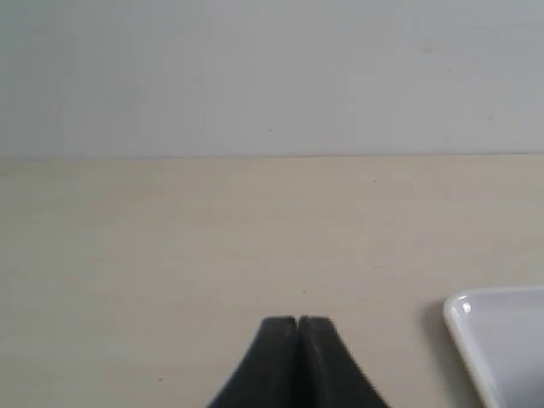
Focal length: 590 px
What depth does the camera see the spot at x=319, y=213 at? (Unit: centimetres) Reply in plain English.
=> The z-distance from the camera to the spot at x=319, y=213 is 60.6 centimetres.
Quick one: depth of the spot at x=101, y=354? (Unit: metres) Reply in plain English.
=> The camera is separated from the spot at x=101, y=354 by 0.435 metres.
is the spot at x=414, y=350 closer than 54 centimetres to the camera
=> yes
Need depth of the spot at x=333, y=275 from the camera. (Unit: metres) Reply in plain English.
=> The estimated depth of the spot at x=333, y=275 from the camera is 0.509 metres.
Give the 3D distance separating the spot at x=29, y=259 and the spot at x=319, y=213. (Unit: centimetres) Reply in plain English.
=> Between the spot at x=29, y=259 and the spot at x=319, y=213, the distance is 27.7 centimetres.
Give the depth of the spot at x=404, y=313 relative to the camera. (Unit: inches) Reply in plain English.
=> In camera coordinates, the spot at x=404, y=313 has a depth of 18.1 inches.
